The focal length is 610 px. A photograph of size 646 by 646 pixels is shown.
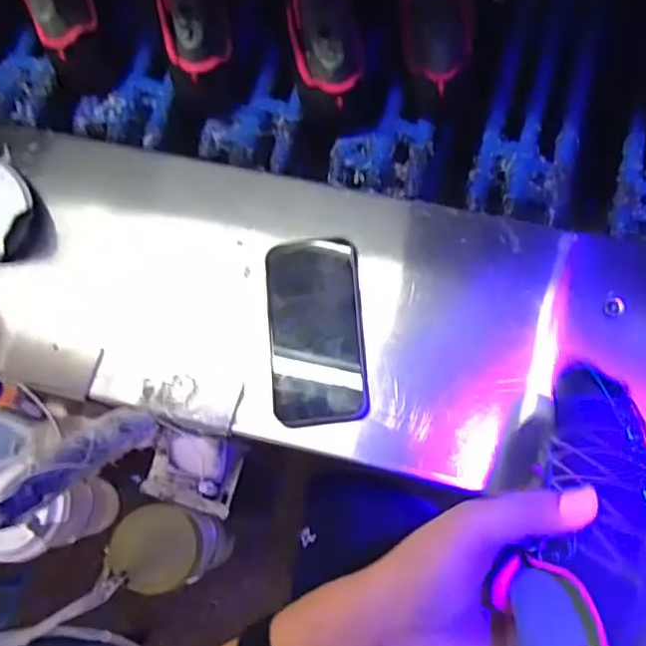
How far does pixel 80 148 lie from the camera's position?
66.9 centimetres

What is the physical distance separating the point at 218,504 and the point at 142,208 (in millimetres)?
298

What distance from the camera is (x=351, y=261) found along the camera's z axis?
547mm

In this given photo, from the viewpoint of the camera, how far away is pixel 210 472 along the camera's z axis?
555 mm

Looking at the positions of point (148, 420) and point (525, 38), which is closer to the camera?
point (148, 420)

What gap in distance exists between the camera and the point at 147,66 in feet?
2.377

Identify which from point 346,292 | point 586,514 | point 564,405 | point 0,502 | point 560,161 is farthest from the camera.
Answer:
point 560,161

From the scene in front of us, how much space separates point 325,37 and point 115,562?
511 mm

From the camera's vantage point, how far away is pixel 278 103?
684 mm

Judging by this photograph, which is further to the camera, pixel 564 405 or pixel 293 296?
pixel 293 296

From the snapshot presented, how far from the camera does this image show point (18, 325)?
1.980 feet

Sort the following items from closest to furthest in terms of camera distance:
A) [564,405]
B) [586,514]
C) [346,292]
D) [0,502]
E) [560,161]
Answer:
[586,514] < [564,405] < [0,502] < [346,292] < [560,161]

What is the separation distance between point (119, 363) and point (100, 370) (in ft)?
0.056

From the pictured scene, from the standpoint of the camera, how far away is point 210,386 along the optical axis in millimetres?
551

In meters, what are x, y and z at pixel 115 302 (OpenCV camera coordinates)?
(-0.187, -0.015, 0.598)

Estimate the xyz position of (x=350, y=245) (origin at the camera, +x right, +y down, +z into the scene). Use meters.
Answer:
(0.028, -0.068, 0.560)

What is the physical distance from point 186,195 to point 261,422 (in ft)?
0.787

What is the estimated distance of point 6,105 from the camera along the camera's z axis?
757 mm

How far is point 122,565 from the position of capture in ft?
1.832

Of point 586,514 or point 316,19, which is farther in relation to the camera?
point 316,19

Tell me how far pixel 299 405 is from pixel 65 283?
26.6 centimetres

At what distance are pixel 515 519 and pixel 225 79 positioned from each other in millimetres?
560

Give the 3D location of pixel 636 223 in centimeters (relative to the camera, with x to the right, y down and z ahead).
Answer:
(30.0, -9.4, 55.3)
